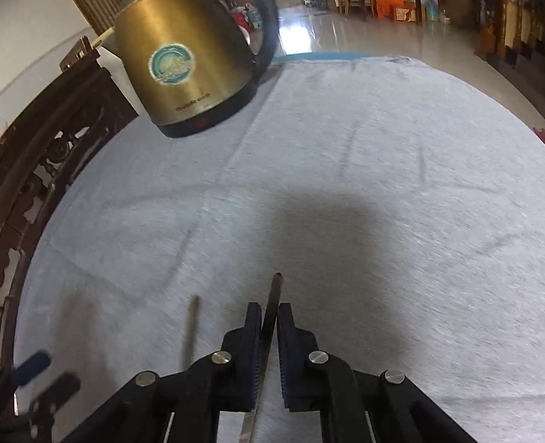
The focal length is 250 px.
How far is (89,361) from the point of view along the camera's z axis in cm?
16.1

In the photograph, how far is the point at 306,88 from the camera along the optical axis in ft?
0.938

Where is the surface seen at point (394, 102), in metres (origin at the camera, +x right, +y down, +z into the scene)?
(0.139, -0.140, 0.234)

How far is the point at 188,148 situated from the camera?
279 mm

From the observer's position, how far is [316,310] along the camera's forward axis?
145 mm

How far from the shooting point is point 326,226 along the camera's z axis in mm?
175

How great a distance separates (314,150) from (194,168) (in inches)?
4.97

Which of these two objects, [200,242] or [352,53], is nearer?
[200,242]

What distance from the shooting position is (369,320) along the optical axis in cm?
13.2

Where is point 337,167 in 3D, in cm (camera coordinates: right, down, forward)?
(5.5, -4.6, 20.1)

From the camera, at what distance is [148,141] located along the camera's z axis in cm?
32.9

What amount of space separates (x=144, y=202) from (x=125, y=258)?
0.070m

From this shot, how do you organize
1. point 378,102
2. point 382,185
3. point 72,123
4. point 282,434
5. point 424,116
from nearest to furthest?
point 282,434, point 382,185, point 424,116, point 378,102, point 72,123

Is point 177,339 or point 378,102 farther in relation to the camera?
point 378,102

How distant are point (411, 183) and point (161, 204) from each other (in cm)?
23.5

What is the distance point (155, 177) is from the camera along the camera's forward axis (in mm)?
268

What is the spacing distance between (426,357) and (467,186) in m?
0.142
